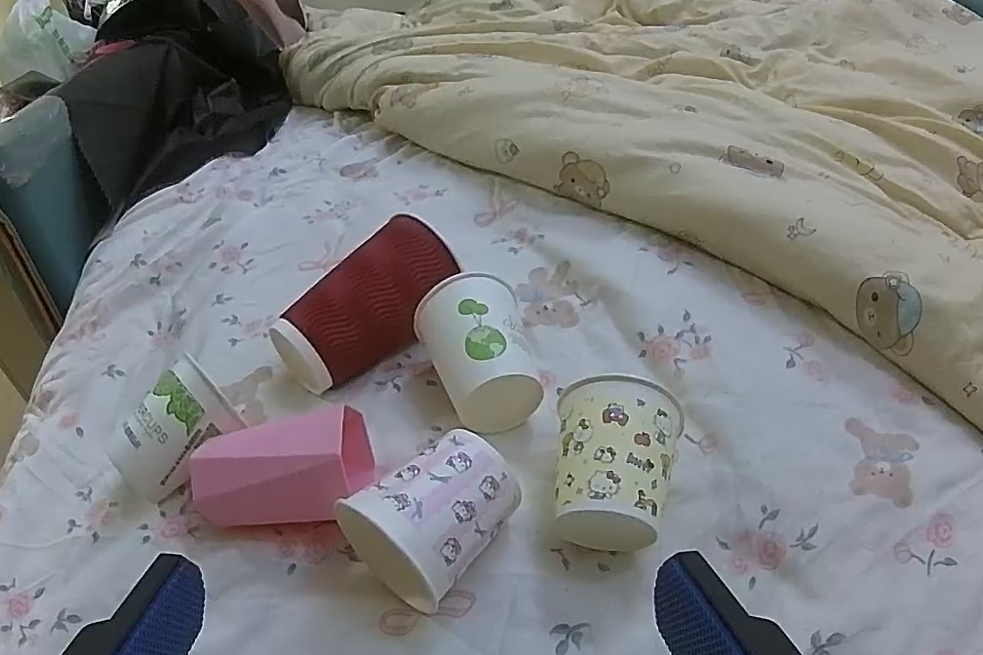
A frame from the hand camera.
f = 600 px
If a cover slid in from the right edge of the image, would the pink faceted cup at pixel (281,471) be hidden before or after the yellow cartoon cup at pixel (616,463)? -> After.
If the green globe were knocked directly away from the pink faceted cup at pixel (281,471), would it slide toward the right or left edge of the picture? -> Right.
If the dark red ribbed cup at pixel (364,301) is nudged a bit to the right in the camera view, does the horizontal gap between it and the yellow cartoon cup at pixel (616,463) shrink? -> Yes.
